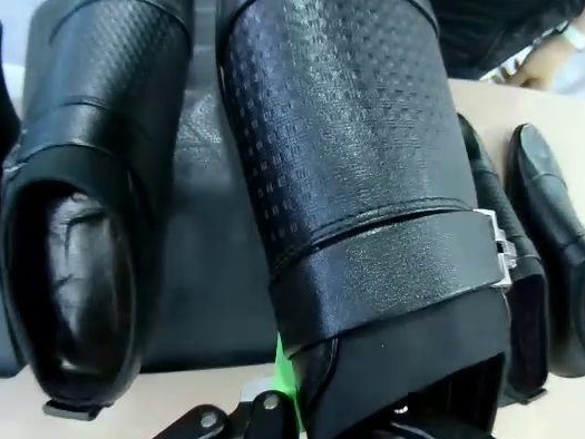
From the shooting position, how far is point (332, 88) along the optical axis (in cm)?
10.0

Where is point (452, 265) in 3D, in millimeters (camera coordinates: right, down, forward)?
(38, 11, 90)

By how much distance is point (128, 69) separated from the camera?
0.17 m

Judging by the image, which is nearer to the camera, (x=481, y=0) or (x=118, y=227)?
(x=118, y=227)

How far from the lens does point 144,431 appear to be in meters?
0.29

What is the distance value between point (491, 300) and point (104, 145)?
5.64 inches

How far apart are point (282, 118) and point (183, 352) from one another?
19.3 cm

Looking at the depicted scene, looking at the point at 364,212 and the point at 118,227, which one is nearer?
the point at 364,212

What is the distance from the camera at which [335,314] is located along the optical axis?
0.297 ft

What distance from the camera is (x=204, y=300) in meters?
0.24

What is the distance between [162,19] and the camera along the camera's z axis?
0.18 meters

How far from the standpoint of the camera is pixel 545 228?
1.101 feet

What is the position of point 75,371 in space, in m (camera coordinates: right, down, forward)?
(-0.096, 0.066, 0.152)

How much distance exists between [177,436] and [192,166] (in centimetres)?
16.9

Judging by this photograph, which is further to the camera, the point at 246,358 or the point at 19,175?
the point at 246,358

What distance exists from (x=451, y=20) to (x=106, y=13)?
0.32m

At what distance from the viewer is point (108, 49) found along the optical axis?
0.16 meters

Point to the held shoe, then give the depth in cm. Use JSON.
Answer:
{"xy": [357, 186], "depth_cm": 9.6}
